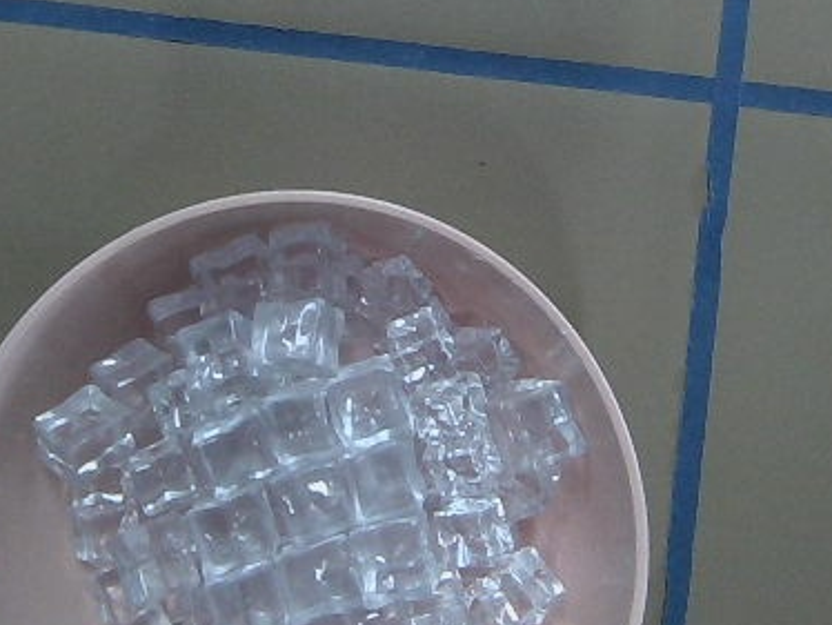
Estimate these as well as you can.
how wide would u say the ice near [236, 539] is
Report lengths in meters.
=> 0.026 m
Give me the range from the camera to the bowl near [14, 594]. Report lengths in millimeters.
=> 320 mm
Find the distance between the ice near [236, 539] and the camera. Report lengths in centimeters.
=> 33.2 cm
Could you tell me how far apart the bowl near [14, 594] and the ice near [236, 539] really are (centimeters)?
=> 7.0 cm
